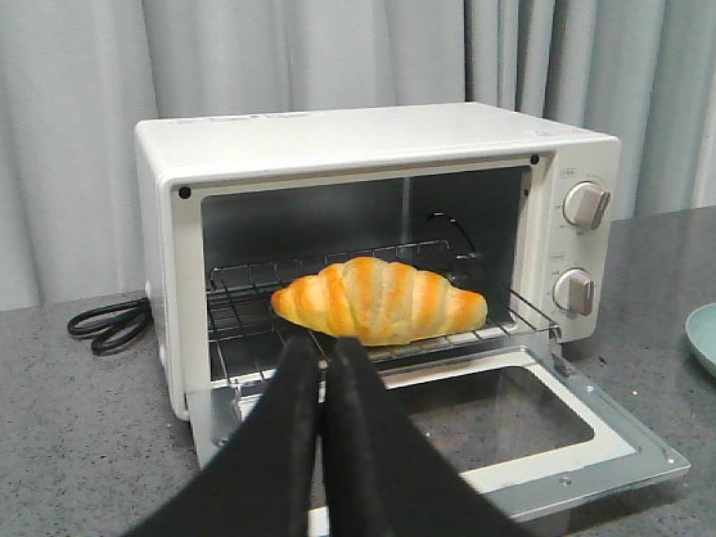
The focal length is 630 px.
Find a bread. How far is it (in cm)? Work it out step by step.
Position in the image: (381, 302)
Edges: (289, 285), (482, 323)
Size in pixels = sqrt((482 - 289)^2 + (323 - 285)^2) = 197 px
Physical size: about 14.5 cm
Distance from the camera = focal length * physical size / size in pixels = 630 * 14.5 / 197 = 46.4 cm
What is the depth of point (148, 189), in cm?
46.0
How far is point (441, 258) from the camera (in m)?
0.620
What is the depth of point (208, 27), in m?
0.679
